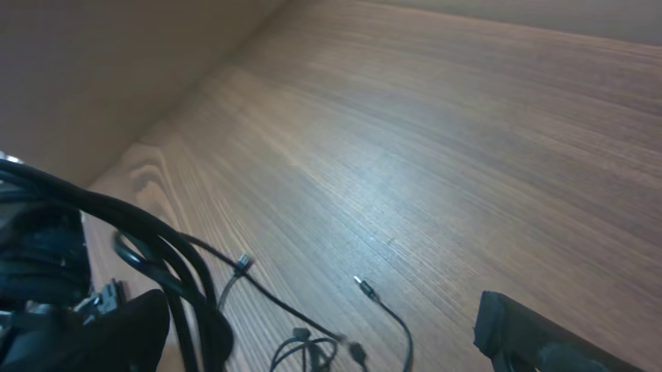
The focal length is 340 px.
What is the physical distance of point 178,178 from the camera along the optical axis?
2.232 feet

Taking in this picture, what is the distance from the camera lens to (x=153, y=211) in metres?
0.658

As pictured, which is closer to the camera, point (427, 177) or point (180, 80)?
point (427, 177)

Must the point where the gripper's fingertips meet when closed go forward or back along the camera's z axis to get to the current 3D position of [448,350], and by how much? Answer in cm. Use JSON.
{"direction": "forward", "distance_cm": 22.4}

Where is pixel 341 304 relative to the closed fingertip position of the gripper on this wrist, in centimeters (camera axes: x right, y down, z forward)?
(1.7, 10.3, 29.4)

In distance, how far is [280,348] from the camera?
1.291ft

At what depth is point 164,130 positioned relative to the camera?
2.695ft

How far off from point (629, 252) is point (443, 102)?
0.917 feet

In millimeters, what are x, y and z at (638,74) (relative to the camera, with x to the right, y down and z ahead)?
(356, -127, 381)

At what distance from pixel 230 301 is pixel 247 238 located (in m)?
0.094

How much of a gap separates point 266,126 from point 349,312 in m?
0.395

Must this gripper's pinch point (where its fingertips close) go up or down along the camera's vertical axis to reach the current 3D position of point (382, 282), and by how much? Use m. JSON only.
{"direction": "down", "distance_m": 0.076}

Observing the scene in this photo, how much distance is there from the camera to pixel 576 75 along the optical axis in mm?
414

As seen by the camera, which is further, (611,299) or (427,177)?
(427,177)

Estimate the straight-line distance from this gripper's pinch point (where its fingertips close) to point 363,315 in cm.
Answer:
30.1

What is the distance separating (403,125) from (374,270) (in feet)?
0.721

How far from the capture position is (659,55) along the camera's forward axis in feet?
1.255

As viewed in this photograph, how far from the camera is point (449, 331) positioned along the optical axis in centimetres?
32.7

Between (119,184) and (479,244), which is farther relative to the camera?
(119,184)

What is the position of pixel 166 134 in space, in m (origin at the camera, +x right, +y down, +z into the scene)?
(-0.391, -0.122, 0.809)

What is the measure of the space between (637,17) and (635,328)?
35.8cm

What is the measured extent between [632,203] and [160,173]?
0.770 m

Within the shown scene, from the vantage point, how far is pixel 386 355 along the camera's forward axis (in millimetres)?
340

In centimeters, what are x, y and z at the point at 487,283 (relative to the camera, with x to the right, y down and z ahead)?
(16.1, 9.9, 33.5)

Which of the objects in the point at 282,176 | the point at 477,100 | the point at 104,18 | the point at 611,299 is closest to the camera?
the point at 611,299

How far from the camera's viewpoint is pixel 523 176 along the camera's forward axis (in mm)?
376

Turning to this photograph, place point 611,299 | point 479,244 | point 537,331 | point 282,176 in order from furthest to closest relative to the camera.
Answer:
point 282,176, point 479,244, point 611,299, point 537,331
